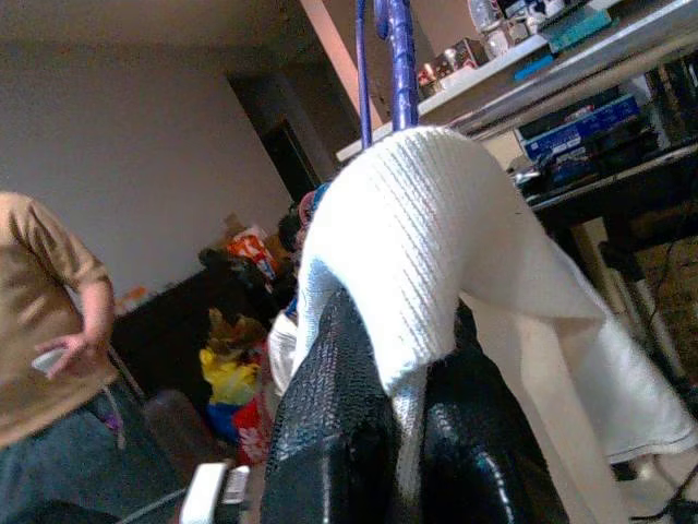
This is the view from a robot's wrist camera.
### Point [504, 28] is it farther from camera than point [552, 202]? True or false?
True.

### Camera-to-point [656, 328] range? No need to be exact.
About 1.02 metres.

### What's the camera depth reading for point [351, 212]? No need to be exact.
About 0.07 metres.

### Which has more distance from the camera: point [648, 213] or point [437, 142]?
Point [648, 213].

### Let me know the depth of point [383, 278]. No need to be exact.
About 0.06 metres.

